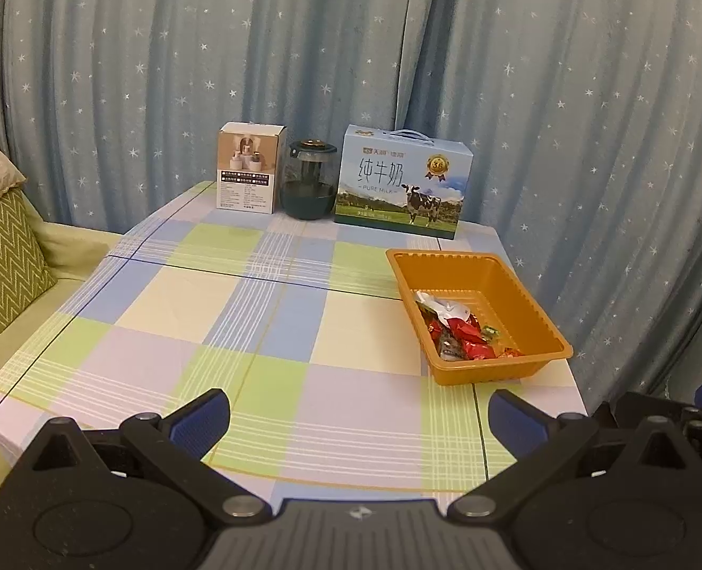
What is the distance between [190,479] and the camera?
0.065 meters

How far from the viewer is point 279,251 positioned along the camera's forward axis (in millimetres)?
742

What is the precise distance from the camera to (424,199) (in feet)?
2.777

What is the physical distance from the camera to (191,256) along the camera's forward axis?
0.687 metres

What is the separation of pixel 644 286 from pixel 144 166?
1652mm

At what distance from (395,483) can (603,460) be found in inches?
13.29

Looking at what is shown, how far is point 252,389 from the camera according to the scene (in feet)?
1.495

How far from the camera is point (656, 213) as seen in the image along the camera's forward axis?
0.975 meters

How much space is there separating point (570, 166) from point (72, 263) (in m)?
1.568

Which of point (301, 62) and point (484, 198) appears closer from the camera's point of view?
point (301, 62)

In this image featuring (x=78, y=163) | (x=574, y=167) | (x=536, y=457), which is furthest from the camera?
(x=78, y=163)

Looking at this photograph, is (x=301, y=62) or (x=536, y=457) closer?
(x=536, y=457)

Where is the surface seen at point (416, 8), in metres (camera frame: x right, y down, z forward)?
(0.150, -0.651, 0.759)

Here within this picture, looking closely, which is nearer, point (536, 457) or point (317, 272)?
point (536, 457)

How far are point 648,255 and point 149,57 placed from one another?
64.68 inches

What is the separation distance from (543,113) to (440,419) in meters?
0.867

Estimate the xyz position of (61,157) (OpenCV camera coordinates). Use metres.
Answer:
(-0.992, -0.445, 1.039)

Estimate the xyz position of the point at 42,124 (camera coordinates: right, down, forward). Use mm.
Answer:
(-1084, -573, 991)

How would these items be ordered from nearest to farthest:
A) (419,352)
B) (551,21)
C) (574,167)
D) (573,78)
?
(419,352) → (551,21) → (573,78) → (574,167)

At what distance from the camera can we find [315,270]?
705 mm

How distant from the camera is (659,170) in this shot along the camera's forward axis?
913 mm

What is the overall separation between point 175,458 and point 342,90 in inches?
41.56

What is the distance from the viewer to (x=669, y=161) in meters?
0.883
